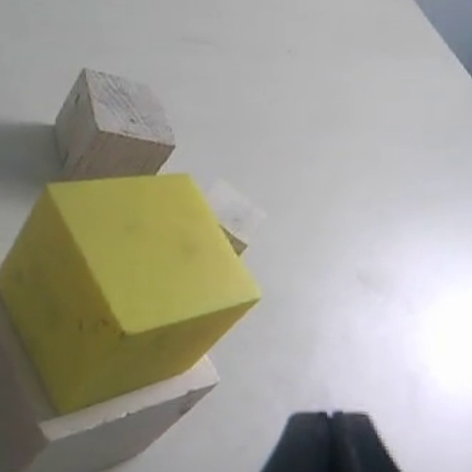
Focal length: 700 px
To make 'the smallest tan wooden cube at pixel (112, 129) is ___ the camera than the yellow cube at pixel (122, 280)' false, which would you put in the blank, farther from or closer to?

Closer to

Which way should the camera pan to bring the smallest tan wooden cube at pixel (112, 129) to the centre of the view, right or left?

Left

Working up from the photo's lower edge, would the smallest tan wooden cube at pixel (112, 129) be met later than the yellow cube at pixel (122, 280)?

Yes

